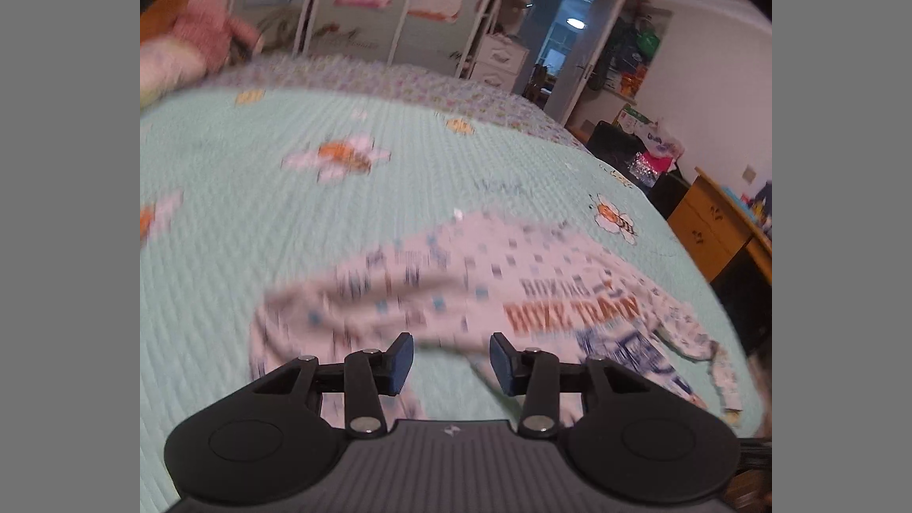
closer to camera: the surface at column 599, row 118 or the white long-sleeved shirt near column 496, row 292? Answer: the white long-sleeved shirt near column 496, row 292
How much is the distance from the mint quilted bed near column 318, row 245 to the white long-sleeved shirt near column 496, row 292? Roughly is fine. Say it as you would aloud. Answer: eight inches
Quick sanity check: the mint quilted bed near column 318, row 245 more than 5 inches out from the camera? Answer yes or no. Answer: yes
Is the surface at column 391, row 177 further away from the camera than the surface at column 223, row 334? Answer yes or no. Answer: yes
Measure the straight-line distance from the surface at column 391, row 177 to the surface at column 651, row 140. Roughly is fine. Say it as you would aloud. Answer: seventy-nine inches
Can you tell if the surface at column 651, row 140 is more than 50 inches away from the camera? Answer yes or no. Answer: yes
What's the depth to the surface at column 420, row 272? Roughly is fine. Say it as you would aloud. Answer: eleven inches
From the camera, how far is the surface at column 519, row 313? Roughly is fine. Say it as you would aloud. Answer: twelve inches
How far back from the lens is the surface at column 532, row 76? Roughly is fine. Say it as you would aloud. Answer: one hundred forty-seven inches
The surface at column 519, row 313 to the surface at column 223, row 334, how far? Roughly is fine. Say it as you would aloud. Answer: eleven inches
